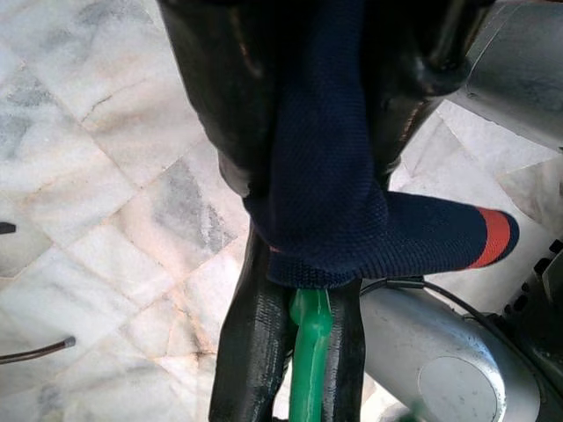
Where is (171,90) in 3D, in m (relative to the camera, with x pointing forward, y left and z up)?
(0.791, 0.248, 0.286)

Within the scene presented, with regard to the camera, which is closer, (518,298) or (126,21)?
(518,298)

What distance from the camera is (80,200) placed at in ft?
2.789

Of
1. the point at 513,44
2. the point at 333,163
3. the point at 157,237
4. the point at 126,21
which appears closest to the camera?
the point at 333,163

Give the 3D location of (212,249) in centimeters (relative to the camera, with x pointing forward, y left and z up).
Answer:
(93.6, 18.4, -8.5)

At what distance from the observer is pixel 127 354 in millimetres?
1030

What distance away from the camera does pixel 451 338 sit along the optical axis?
0.260 m

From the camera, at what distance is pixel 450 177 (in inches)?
37.92

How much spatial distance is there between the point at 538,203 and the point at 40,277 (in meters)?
1.416

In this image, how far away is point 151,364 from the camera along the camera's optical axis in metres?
1.052

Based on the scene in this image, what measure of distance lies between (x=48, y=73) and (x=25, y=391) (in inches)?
36.16

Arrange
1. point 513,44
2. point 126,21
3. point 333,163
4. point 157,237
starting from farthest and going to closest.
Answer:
point 157,237 > point 126,21 > point 513,44 > point 333,163

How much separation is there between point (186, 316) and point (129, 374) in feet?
0.897

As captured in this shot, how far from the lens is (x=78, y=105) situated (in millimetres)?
775

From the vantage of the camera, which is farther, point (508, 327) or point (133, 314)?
point (133, 314)

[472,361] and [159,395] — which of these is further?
[159,395]

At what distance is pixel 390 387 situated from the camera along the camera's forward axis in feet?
0.936

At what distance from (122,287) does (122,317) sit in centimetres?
9.8

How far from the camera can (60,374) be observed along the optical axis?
1.029 meters

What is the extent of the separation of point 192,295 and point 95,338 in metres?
0.309

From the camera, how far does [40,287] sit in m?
0.910

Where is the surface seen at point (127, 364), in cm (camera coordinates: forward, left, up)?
(104.3, 46.2, -44.1)

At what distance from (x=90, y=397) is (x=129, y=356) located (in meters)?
0.206
